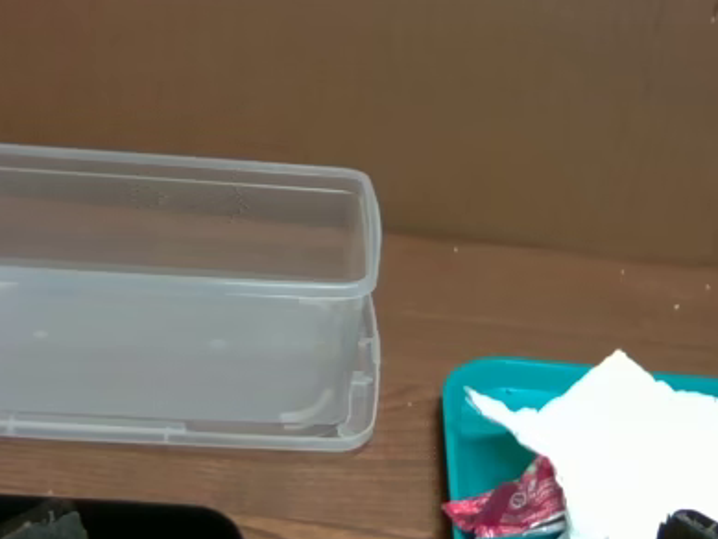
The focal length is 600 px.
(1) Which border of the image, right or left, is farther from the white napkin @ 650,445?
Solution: left
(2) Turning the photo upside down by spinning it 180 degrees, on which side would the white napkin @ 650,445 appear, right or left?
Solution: left
